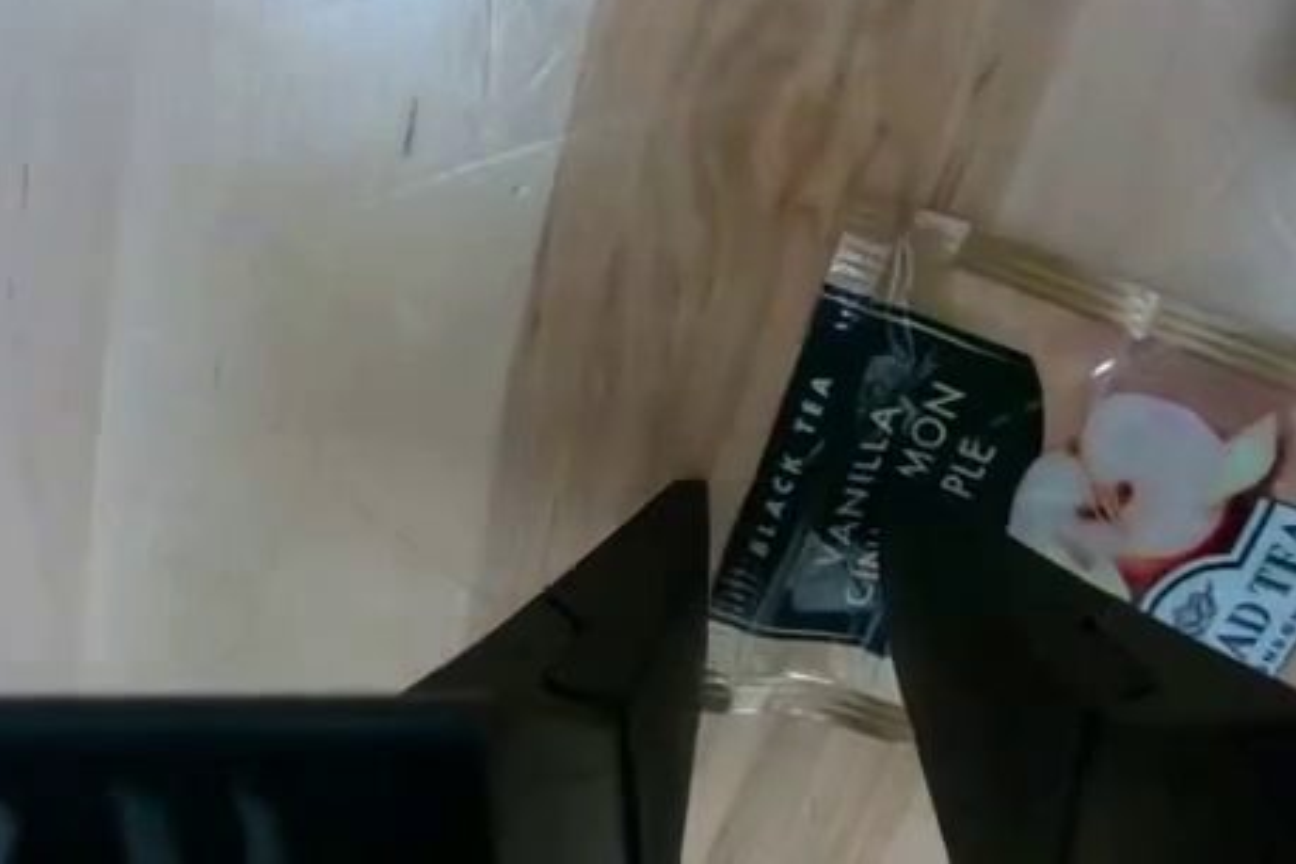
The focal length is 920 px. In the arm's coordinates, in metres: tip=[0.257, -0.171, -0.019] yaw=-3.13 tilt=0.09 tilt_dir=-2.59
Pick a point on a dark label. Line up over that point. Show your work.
Dark label: pixel (916, 399)
Going straight down, the gripper lands at: (802, 523)
Error right in the picture ≈ 0.009 m
Error up in the picture ≈ 0.019 m
Picture right, in the arm's axes = (cos(yaw), sin(yaw)) = (cos(-3.13), sin(-3.13)) = (-1.000, -0.012)
Picture up, in the arm's axes = (-sin(yaw), cos(yaw)) = (0.012, -1.000)
Move = error right × picture right + error up × picture up = 0.009 × (-1.000, -0.012) + 0.019 × (0.012, -1.000) = (-0.009, -0.019) m
Target = tip + move = (0.257, -0.171) + (-0.009, -0.019) = (0.248, -0.190) m
Length of the move = √((-0.009)² + (-0.019)²) = 0.021 m
Lined up before the move (within 0.02 m)? 0.021 ≥ 0.02, so no
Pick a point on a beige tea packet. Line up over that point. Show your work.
Beige tea packet: pixel (1240, 481)
Going straight down, the gripper lands at: (802, 523)
Error right in the picture ≈ 0.046 m
Error up in the picture ≈ 0.008 m
Picture right, in the arm's axes = (cos(yaw), sin(yaw)) = (cos(-3.13), sin(-3.13)) = (-1.000, -0.012)
Picture up, in the arm's axes = (-sin(yaw), cos(yaw)) = (0.012, -1.000)
Move = error right × picture right + error up × picture up = 0.046 × (-1.000, -0.012) + 0.008 × (0.012, -1.000) = (-0.046, -0.009) m
Target = tip + move = (0.257, -0.171) + (-0.046, -0.009) = (0.211, -0.180) m
Length of the move = √((-0.046)² + (-0.009)²) = 0.047 m
Lined up before the move (within 0.02 m)? 0.047 ≥ 0.02, so no
